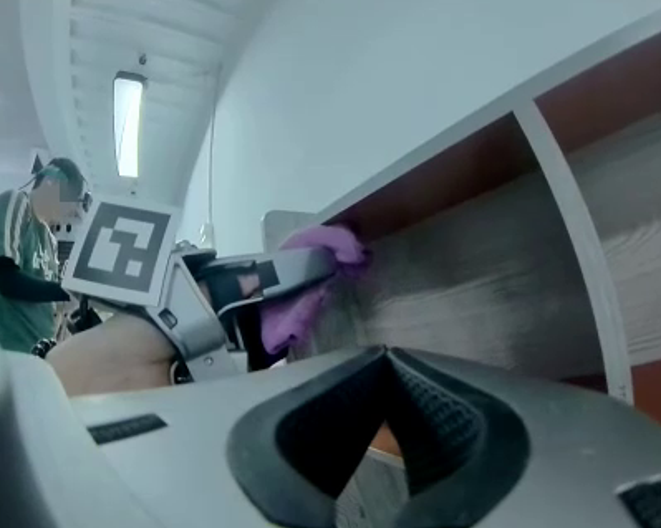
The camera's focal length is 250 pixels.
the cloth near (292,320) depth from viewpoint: 20 cm.
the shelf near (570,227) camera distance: 8 cm.
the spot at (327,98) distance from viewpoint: 44 cm.
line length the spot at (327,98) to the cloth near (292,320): 44 cm.
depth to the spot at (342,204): 20 cm.
